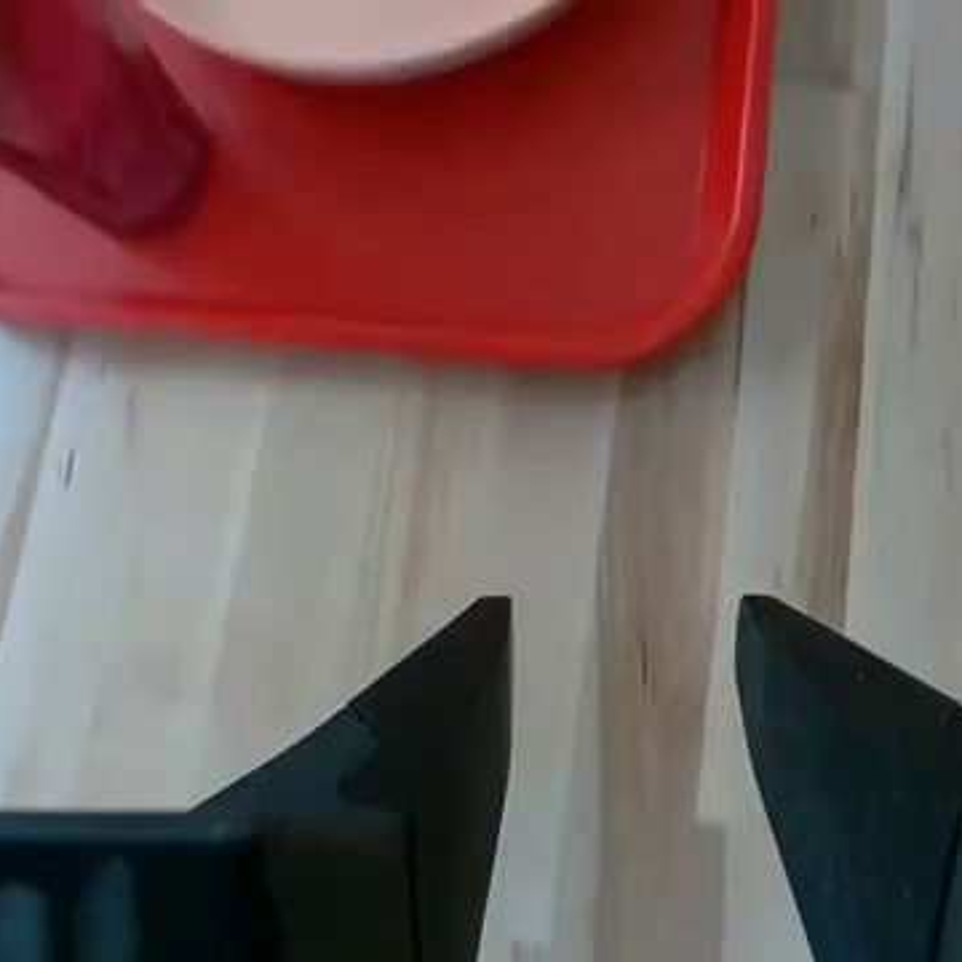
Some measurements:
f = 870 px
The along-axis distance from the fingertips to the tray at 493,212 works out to 10 in.
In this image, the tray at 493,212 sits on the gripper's left.
